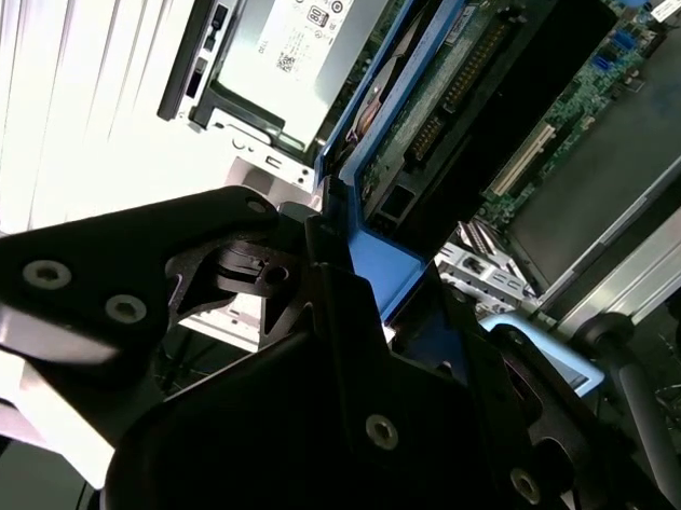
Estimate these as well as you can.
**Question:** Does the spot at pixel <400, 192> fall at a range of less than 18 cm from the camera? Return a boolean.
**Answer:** true

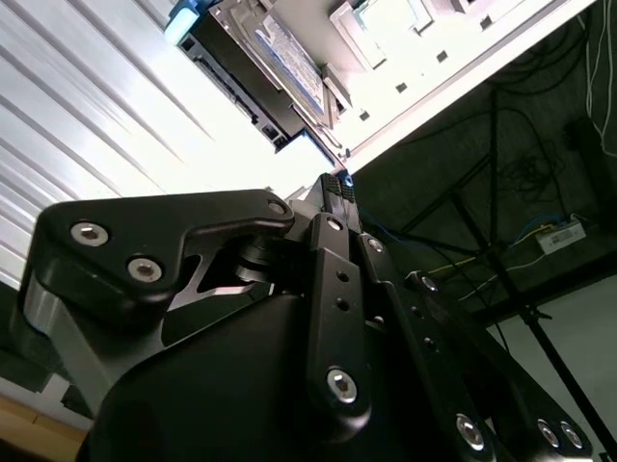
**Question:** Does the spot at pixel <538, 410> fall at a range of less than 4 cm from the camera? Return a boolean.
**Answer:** false

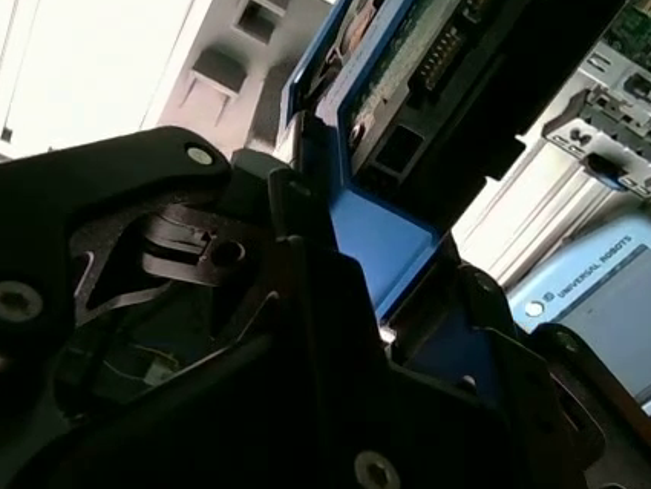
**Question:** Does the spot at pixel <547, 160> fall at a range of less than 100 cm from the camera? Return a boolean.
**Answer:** true

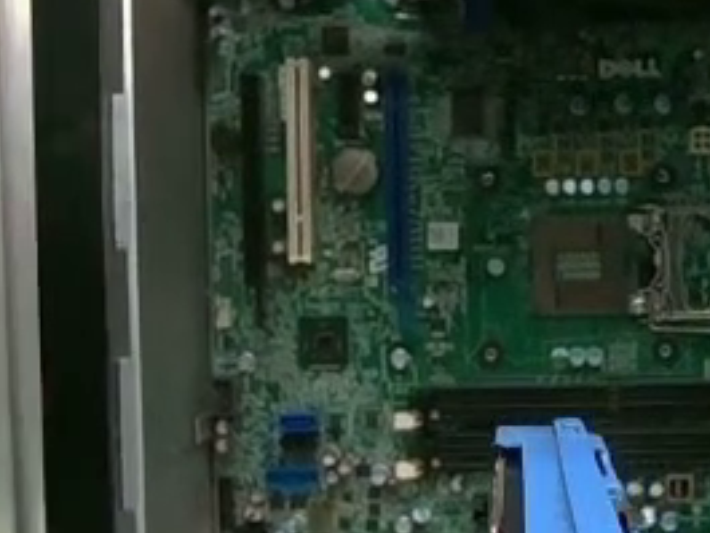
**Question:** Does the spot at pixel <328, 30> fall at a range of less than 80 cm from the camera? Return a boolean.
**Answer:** true

